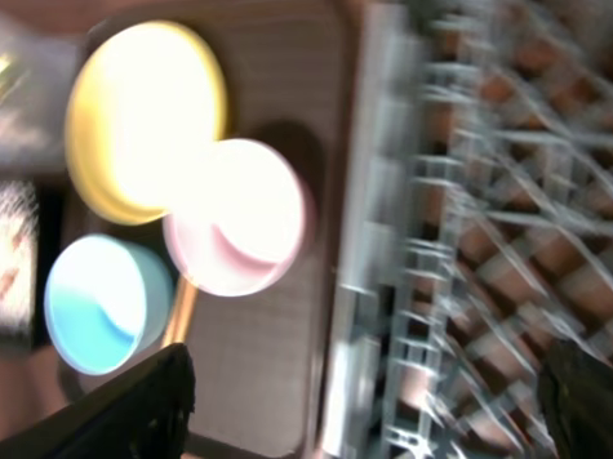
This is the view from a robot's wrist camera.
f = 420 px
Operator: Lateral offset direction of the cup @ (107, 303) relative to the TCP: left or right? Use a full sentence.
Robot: To bring the tool in line with the cup @ (107, 303), nudge it left.
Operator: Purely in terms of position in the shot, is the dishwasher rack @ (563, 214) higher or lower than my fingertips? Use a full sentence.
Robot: In the shot, the dishwasher rack @ (563, 214) appears higher than the fingertips.
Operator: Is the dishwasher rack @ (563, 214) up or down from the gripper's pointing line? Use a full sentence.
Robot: In the tool frame, pointing straight at the dishwasher rack @ (563, 214) requires the gripper to move down.
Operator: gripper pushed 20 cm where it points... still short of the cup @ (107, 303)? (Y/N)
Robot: Y
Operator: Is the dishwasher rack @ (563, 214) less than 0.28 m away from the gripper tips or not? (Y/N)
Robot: Y
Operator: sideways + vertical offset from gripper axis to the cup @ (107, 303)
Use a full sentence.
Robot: The in-plane displacement from the gripper axis to the cup @ (107, 303) amounts to 25.7 cm left and 17.6 cm down.
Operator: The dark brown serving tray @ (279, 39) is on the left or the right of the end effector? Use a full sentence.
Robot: The dark brown serving tray @ (279, 39) lies to the gripper's left.
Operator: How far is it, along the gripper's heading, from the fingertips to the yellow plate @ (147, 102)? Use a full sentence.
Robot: For the fingertips to be even with the yellow plate @ (147, 102), the arm must advance 34.6 cm.
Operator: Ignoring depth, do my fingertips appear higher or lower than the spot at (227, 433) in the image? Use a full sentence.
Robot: The fingertips are higher in the image.
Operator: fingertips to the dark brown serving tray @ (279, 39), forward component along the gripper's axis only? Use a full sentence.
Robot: The approach depth from the fingertips to the dark brown serving tray @ (279, 39) is about 32.1 cm.
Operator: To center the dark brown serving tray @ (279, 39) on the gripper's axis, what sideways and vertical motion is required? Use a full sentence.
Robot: Aligning the claw with the dark brown serving tray @ (279, 39) in gripper coordinates takes 7.2 cm left and 6.7 cm up.
